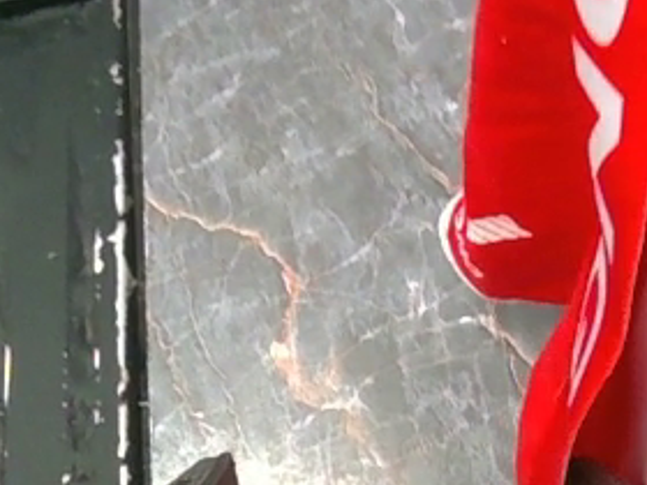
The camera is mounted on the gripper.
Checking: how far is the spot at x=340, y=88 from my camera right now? 0.362 m.
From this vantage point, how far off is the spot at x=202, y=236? 0.342 m.
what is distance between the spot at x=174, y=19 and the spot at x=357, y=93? 0.079 m.
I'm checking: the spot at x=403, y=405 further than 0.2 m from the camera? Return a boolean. True
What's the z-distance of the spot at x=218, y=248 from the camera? 0.339 m.
